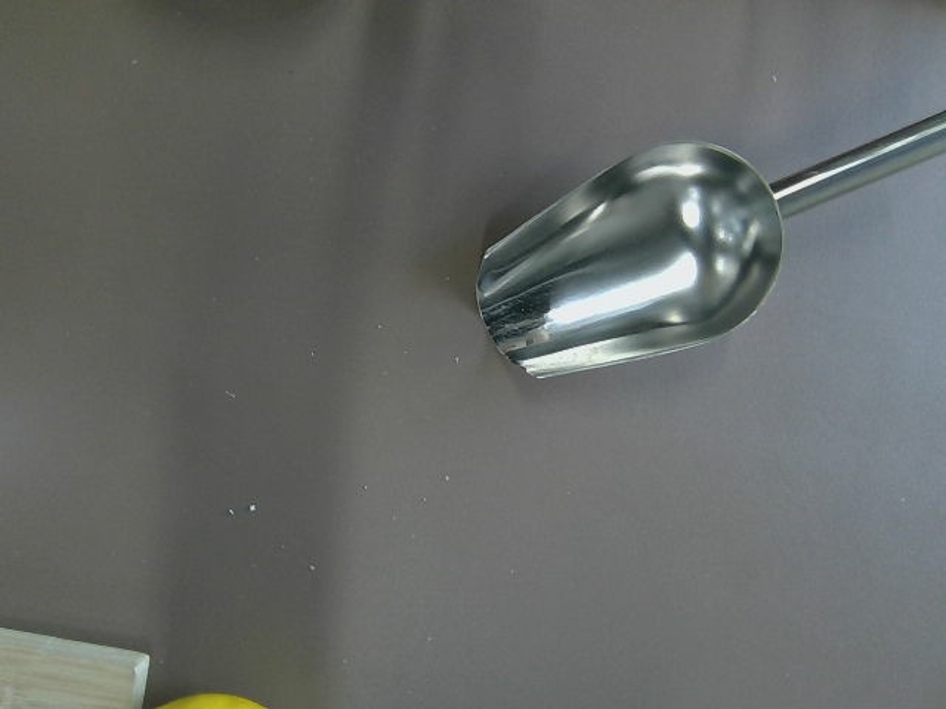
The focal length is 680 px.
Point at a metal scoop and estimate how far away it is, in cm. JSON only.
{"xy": [637, 260], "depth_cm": 34.0}
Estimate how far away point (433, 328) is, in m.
0.359
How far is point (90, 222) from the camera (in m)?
0.347
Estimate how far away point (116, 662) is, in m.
0.345
